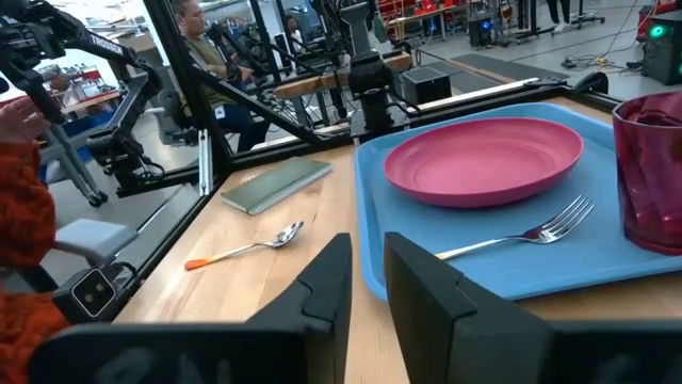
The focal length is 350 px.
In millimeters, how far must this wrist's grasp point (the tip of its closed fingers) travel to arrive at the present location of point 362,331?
218

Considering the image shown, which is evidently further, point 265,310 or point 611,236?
point 611,236

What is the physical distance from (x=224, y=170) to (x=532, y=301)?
0.66 m

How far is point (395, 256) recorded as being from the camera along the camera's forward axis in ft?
0.30

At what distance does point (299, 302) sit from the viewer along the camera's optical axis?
62 millimetres

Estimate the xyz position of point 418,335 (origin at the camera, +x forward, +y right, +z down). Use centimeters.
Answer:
(7.6, 1.7, 3.2)

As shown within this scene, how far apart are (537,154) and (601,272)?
0.23 m

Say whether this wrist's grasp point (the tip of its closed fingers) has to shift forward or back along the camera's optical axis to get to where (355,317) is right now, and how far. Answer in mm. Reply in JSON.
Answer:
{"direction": "forward", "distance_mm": 209}

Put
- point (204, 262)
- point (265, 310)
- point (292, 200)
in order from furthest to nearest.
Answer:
point (292, 200)
point (204, 262)
point (265, 310)

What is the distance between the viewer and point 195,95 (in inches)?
28.17

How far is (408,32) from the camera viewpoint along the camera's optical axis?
16.497 feet

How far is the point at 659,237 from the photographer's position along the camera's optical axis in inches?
11.08

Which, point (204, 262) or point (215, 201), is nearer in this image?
point (204, 262)

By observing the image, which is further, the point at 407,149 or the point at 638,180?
the point at 407,149

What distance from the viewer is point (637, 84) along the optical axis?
2.46m

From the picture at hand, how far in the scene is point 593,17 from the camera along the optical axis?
439.5 centimetres

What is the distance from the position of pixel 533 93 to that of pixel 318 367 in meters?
0.78

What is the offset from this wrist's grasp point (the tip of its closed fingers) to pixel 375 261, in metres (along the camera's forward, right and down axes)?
(0.249, 0.025, 0.054)

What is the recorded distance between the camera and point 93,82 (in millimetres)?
3488

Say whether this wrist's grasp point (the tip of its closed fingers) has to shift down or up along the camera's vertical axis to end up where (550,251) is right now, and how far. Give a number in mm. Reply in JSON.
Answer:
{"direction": "down", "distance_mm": 39}

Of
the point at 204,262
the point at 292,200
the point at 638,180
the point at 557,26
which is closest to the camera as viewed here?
the point at 638,180

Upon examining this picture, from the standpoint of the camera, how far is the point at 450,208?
434mm

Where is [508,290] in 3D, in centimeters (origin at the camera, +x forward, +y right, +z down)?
(28.1, 13.6, 8.1)

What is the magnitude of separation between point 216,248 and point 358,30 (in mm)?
503

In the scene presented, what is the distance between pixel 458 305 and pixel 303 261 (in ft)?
1.20

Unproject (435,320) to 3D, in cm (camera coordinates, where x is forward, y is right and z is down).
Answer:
(6.7, 1.8, 2.5)

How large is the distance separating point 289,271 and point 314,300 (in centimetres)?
35.6
